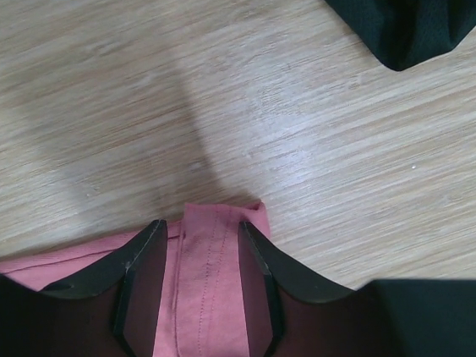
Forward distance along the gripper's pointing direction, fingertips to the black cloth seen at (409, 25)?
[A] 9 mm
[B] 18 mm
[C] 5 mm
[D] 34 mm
[D]
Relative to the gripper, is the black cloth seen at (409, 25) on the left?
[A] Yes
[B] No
[B]
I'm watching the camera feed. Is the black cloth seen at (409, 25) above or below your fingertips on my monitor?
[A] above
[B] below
[A]
